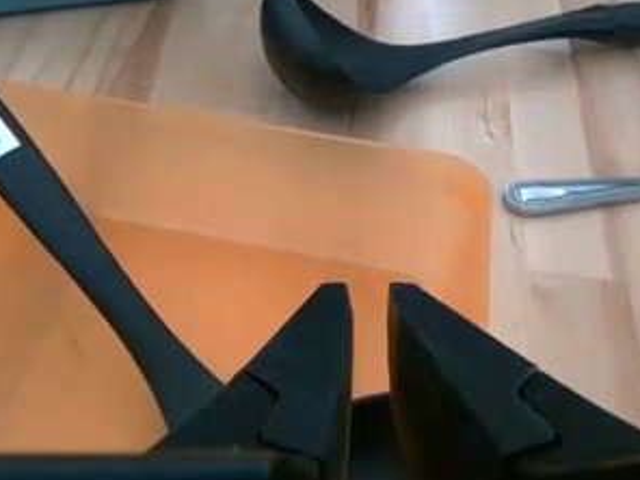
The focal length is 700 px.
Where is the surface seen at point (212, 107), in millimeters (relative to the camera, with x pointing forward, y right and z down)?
(393, -61, -76)

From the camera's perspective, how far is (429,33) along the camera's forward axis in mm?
460

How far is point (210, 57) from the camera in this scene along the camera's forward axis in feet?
1.39

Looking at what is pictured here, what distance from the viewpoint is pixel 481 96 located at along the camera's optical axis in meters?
0.42

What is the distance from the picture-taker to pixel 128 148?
14.09 inches

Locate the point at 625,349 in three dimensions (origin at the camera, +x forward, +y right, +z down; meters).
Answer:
(0.309, 0.133, 0.047)

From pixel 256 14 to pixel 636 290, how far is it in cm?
28.8

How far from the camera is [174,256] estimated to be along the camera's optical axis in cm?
32.1

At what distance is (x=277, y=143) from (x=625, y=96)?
224 millimetres

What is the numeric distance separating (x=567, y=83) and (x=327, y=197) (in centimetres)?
19.2

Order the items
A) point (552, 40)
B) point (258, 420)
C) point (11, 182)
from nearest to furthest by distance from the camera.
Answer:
1. point (258, 420)
2. point (11, 182)
3. point (552, 40)

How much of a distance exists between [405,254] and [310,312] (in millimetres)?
243

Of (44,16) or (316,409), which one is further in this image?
(44,16)

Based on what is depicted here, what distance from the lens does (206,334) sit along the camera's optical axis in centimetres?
29.5

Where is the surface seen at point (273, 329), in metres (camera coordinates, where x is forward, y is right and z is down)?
(0.300, -0.020, 0.038)

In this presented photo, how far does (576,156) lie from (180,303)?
232 millimetres

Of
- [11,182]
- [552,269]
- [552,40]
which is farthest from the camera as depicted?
[552,40]

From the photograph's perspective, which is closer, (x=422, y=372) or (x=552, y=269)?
(x=422, y=372)

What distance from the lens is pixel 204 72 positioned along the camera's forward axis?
41.3 cm

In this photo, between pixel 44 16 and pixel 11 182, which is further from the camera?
pixel 44 16

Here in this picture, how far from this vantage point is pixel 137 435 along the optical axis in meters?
0.26

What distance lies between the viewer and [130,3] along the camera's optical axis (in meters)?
0.46

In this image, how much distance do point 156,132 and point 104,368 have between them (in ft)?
0.46
